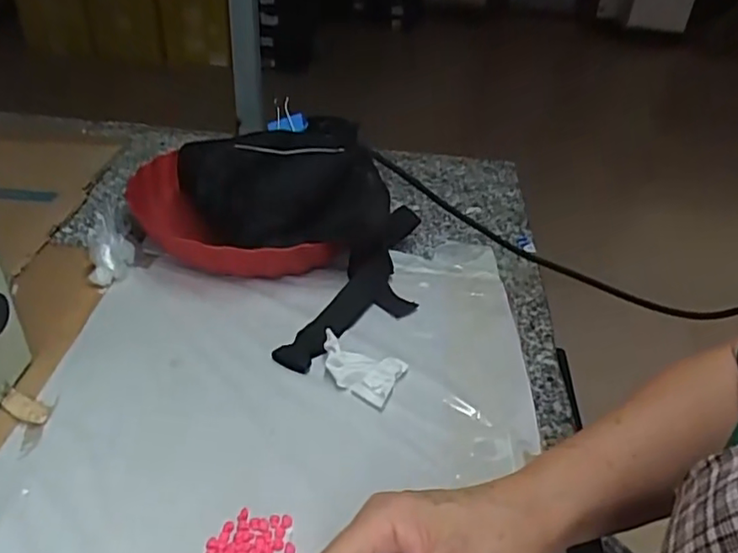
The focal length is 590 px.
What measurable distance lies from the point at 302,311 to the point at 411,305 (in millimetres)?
98

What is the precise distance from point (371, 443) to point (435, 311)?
0.527 feet

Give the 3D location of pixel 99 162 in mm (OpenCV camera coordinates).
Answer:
(-346, -147, 763)

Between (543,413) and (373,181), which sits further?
(373,181)

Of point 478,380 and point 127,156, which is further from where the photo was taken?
point 127,156

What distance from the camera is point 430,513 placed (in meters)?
0.276

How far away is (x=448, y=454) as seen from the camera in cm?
40.7

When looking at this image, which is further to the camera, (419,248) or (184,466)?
(419,248)

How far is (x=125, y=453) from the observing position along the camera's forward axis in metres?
0.392

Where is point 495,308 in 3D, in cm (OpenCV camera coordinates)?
(11.7, 2.9, 54.5)

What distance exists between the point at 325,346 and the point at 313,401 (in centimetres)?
4.8

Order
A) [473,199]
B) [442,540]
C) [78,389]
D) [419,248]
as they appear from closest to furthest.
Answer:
[442,540]
[78,389]
[419,248]
[473,199]

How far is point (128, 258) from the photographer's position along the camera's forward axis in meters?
0.556

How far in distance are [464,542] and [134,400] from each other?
27.0cm

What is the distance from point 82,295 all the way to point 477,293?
363mm

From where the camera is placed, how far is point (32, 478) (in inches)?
14.63

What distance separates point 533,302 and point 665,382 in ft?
0.635

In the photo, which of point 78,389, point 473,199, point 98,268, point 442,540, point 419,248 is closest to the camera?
point 442,540

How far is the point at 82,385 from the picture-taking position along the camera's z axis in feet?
1.427

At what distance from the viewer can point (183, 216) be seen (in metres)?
0.580

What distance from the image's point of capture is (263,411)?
1.403ft

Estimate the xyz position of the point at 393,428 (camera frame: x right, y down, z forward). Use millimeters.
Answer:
(17, 108, 422)

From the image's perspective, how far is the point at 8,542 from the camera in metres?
0.339
